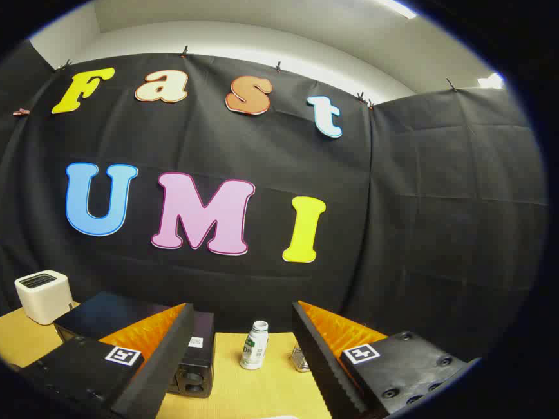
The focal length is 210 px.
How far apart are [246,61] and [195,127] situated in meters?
0.531

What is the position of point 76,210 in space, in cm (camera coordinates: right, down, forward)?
(-77.3, -0.8, 53.0)

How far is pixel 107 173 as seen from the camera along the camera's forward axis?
0.590 m

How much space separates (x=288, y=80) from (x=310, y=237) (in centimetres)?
86.0

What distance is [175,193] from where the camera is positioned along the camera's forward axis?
689mm

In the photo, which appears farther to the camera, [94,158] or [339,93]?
[339,93]

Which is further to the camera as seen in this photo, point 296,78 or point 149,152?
point 296,78

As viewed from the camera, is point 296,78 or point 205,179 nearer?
point 205,179

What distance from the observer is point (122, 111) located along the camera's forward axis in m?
0.604

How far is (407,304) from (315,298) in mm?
436

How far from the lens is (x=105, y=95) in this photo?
0.563 metres

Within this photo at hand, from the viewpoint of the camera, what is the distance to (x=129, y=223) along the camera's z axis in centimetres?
62.3

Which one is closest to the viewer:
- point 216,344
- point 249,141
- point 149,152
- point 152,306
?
point 152,306

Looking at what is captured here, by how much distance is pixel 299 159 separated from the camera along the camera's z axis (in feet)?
2.821

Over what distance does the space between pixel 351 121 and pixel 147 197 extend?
104.1 centimetres

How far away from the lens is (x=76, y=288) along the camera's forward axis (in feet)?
1.630

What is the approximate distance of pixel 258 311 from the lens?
77.6cm

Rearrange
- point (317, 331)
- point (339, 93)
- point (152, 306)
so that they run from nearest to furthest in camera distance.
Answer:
1. point (317, 331)
2. point (152, 306)
3. point (339, 93)

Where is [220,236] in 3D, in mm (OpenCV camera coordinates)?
(-213, 113, 740)

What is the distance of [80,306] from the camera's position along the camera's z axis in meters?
0.263

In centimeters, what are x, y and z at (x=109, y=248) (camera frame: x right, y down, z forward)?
(-62.5, 16.3, 58.4)

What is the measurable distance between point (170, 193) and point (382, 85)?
1.628 meters

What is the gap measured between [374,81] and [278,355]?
1.844m
